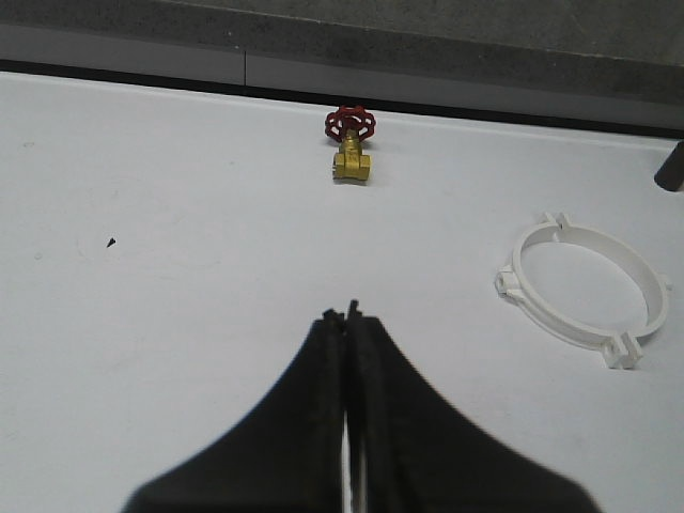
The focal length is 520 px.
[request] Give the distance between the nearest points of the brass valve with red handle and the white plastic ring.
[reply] About 6 inches.
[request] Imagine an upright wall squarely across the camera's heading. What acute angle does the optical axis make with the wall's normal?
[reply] About 48 deg.
